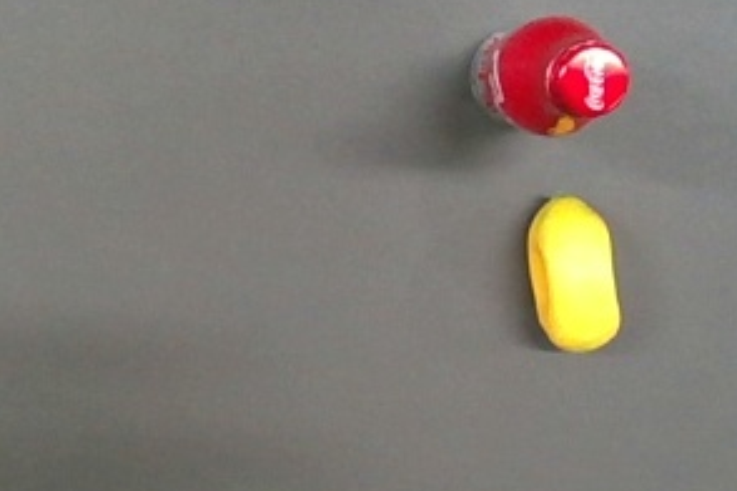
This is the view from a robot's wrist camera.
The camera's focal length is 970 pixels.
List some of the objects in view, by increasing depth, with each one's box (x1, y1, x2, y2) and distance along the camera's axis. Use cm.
1. red bottle: [471, 18, 632, 135]; 37.0 cm
2. yellow mango: [529, 195, 622, 353]; 50.9 cm

